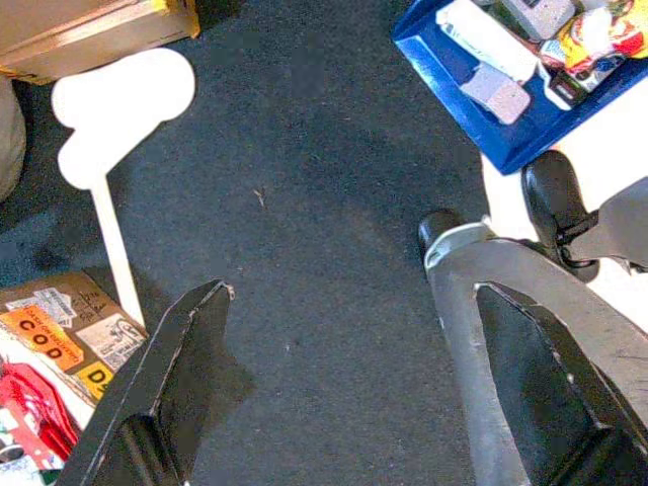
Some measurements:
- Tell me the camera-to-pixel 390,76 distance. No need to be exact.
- 60 centimetres
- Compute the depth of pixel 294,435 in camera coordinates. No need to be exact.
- 71 centimetres
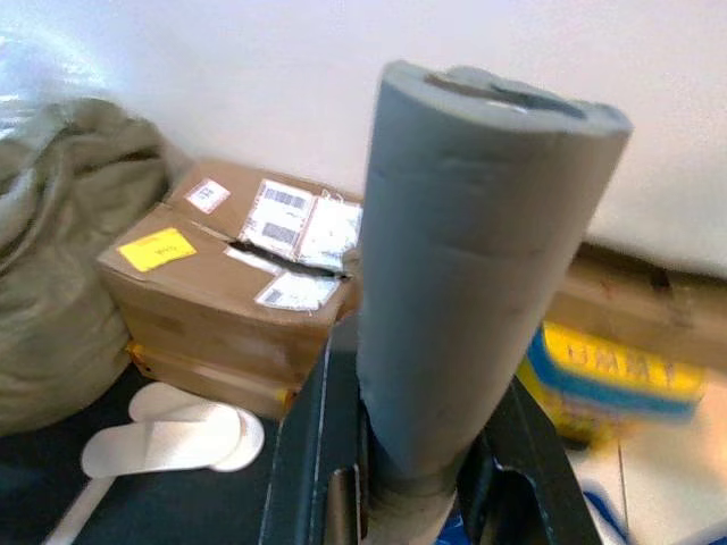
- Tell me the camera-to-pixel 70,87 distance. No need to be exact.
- 79 centimetres
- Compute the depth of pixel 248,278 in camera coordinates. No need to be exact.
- 74 centimetres
